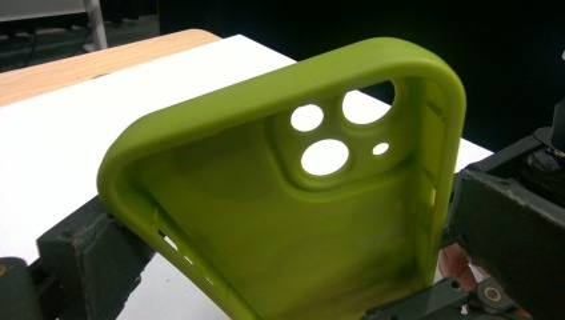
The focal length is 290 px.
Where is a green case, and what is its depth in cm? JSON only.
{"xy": [300, 244], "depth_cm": 9.3}
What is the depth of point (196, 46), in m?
0.500
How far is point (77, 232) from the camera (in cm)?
5.7
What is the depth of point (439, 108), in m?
0.063
